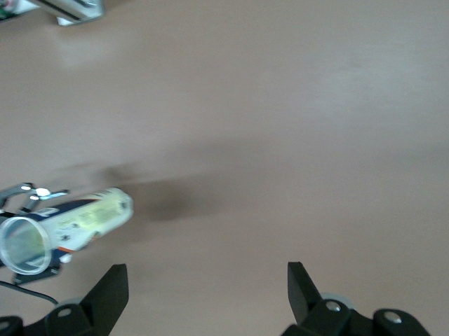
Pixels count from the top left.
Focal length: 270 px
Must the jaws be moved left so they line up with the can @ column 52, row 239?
Yes.
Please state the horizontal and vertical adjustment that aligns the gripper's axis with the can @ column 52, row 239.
191 mm left, then 40 mm down.
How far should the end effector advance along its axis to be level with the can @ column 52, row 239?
~148 mm.
